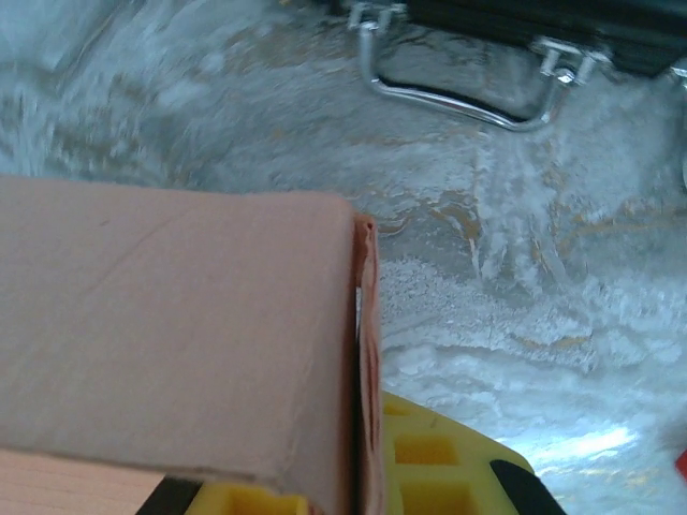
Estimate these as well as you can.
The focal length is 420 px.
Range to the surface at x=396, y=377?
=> roughly 9.9 in
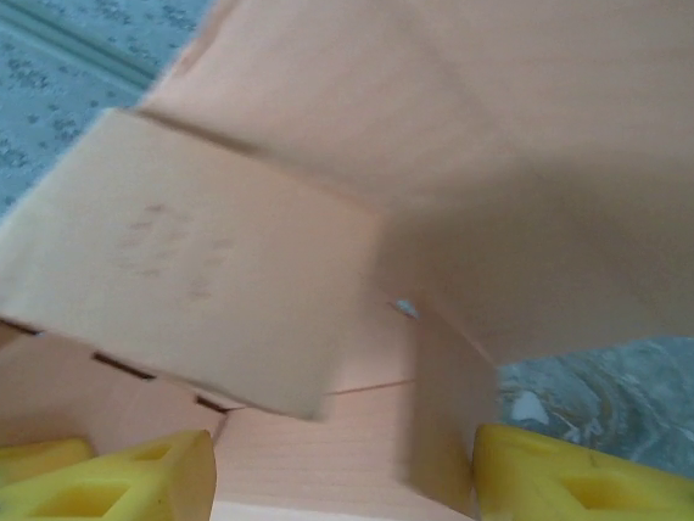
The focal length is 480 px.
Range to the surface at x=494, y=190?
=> roughly 2.9 in
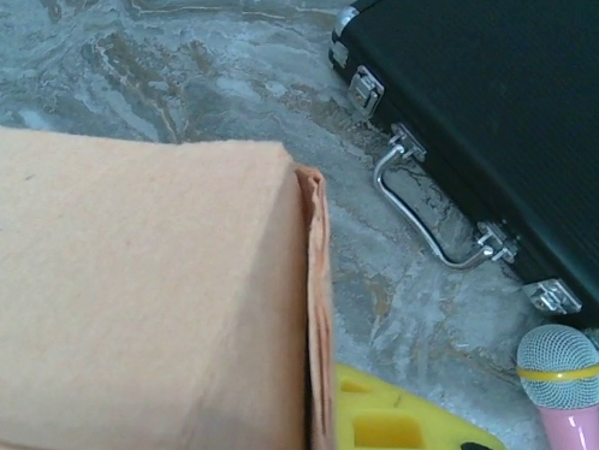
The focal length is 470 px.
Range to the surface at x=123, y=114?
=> roughly 14.3 in
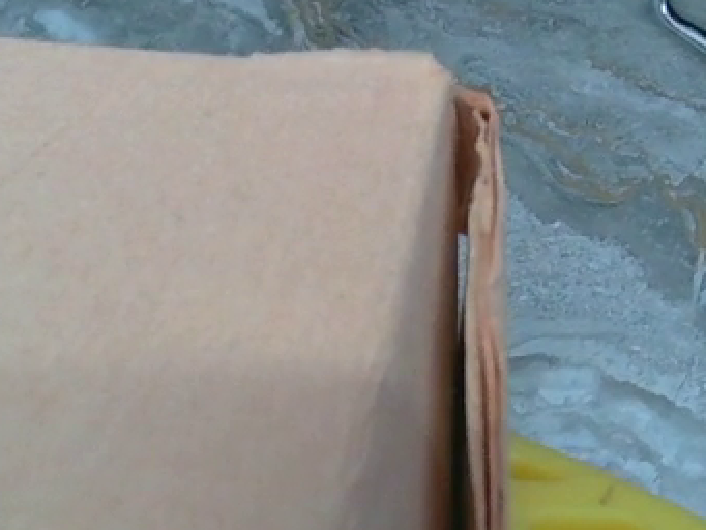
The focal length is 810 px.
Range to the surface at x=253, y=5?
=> roughly 14.1 in
